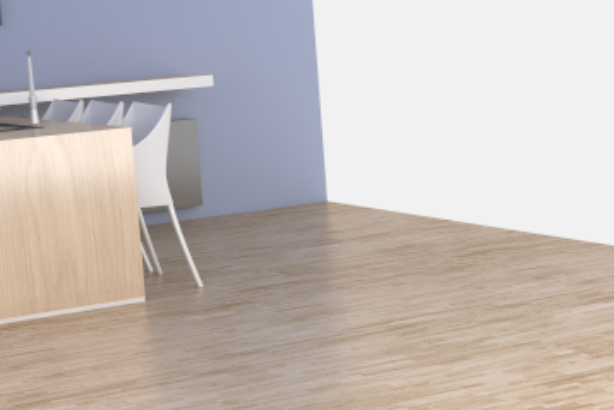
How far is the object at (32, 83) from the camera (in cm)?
698.4
